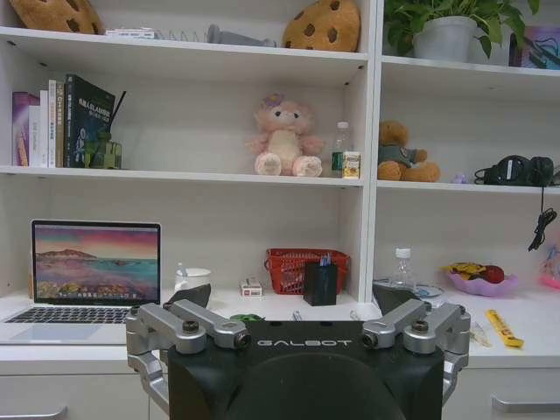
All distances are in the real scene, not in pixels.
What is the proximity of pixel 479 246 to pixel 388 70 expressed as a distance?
726 mm

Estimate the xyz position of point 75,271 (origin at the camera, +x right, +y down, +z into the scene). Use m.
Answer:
(-0.480, 0.140, 0.817)

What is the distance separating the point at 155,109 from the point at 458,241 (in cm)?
115.4

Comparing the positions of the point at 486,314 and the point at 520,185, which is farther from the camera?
the point at 520,185

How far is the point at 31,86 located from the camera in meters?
0.999

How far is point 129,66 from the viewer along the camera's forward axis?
1032 mm

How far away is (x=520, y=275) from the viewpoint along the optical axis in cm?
126.3

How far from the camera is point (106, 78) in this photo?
1.105m

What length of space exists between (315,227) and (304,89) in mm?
471

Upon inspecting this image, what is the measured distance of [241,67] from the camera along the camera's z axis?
1.014 meters

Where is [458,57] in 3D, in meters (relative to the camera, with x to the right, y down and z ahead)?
(0.533, -0.456, 0.987)

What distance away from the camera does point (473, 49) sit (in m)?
1.094

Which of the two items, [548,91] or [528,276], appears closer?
[548,91]

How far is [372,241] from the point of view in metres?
0.959

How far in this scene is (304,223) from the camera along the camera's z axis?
118.2 centimetres

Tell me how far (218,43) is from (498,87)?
0.889 meters

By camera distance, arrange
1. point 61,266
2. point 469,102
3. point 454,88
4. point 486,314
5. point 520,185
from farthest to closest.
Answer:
point 469,102
point 454,88
point 520,185
point 486,314
point 61,266
